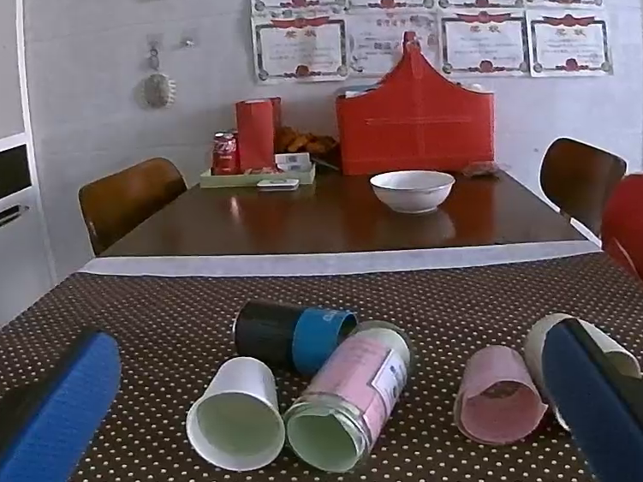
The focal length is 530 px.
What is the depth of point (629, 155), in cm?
151.8
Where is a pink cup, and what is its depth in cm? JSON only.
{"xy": [501, 405], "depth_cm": 37.1}
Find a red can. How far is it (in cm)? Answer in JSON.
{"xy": [225, 142], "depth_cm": 141.8}
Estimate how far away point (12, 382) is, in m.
0.46
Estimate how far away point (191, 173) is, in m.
1.63
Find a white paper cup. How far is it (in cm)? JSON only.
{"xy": [235, 428], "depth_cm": 37.3}
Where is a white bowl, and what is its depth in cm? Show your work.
Location: (411, 193)
Opposite edges: (374, 192), (449, 192)
Size in pixels = 449 - 374 = 75 px
Actual size ≈ 14.7 cm
Distance from the camera = focal length · actual size / size in pixels = 530 · 14.7 / 75 = 103.9 cm
